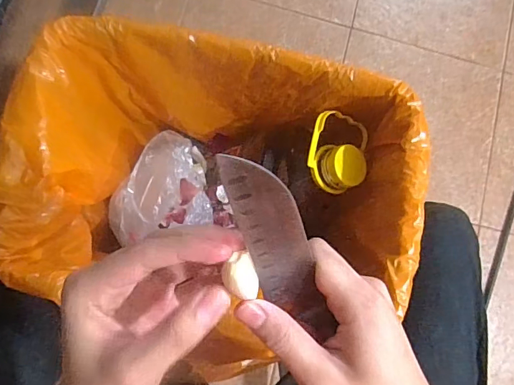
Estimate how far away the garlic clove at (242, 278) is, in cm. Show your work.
Edge pixels: (242, 250), (242, 300)
Actual size ≈ 2.6 cm
Size in the image = 300 - 250 = 50 px
Focal length ≈ 440 px
Distance = focal length * actual size / size in the image = 440 * 2.6 / 50 = 22.9 cm
